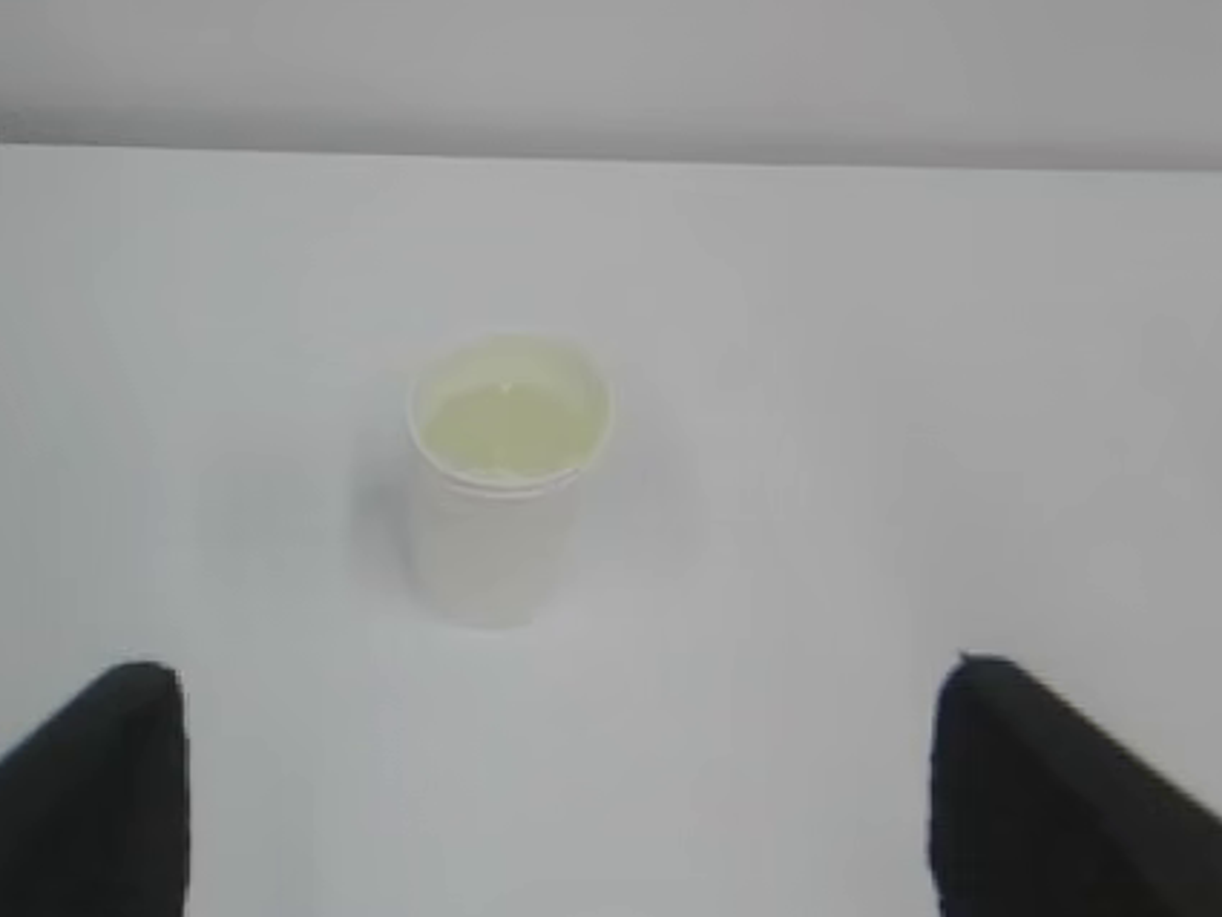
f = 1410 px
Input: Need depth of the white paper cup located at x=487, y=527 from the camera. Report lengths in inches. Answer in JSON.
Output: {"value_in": 17.8}
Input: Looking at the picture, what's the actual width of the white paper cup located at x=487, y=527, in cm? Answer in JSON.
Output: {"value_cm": 5.4}
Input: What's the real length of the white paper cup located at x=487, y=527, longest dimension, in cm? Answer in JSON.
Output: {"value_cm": 10.0}
